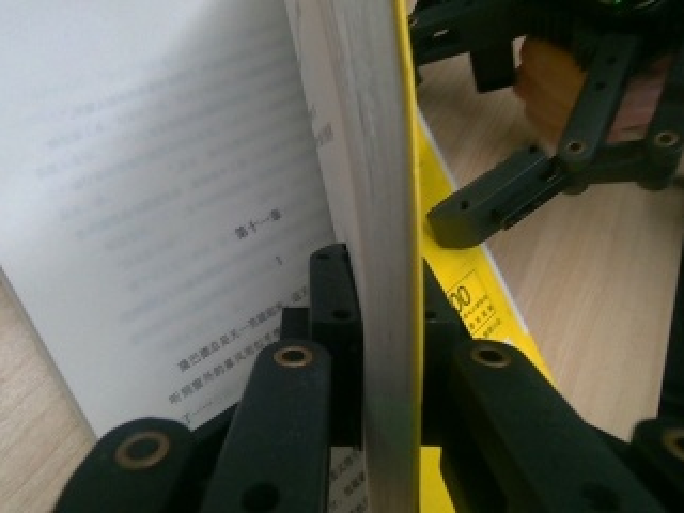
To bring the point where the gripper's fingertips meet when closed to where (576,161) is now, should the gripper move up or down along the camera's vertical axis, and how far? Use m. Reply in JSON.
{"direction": "up", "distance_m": 0.037}

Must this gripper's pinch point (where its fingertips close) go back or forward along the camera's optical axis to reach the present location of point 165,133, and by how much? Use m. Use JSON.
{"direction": "forward", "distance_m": 0.036}

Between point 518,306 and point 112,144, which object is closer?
point 112,144

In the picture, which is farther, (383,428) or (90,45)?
(90,45)

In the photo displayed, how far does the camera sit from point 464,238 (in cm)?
15.1

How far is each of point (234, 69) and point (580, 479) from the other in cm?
16.3

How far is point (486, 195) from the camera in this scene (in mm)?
144

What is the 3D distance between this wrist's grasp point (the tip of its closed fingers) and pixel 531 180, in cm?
7.2

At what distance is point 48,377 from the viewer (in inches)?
4.92

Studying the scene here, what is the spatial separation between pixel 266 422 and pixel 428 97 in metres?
0.225

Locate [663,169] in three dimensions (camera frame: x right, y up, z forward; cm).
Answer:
(10.0, 2.7, 14.9)

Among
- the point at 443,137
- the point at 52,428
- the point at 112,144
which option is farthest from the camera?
the point at 443,137

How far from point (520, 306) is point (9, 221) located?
20.7 centimetres

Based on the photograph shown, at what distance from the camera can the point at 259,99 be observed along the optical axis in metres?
0.170

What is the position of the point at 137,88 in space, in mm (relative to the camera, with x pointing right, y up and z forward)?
(-68, 56, 150)

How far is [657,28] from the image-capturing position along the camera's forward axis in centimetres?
16.8

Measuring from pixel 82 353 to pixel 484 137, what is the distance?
0.726 feet

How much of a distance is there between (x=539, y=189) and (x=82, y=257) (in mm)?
137

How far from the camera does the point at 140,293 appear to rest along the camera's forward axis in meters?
0.127

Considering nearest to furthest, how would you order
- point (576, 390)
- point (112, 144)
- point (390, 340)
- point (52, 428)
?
point (390, 340)
point (52, 428)
point (112, 144)
point (576, 390)

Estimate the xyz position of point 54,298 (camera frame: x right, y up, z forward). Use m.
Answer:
(-0.083, -0.012, 0.128)

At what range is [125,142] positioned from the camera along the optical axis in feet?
0.466

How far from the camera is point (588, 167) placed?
14.9 centimetres

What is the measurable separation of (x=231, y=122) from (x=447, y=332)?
0.392ft

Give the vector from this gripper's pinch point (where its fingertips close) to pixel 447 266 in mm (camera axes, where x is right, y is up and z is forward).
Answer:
(34, 4, 50)

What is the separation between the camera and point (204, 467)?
61 mm

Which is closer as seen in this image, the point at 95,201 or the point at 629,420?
the point at 95,201
